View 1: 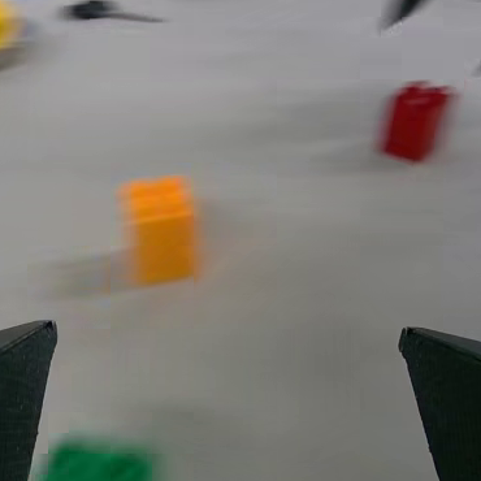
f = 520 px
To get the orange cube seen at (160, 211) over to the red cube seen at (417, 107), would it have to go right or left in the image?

right

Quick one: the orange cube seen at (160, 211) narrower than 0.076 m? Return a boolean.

True

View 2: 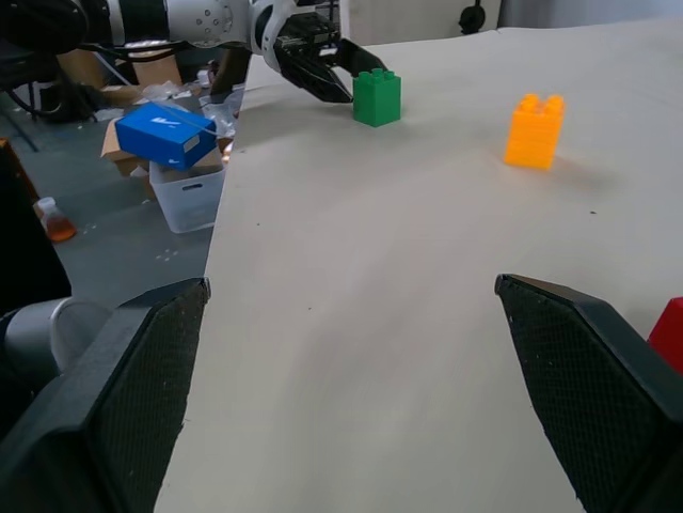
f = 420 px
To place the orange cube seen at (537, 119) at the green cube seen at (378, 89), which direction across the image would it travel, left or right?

left

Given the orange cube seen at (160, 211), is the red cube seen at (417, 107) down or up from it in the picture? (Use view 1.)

up

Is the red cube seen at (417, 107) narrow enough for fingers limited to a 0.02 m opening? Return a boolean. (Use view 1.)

False

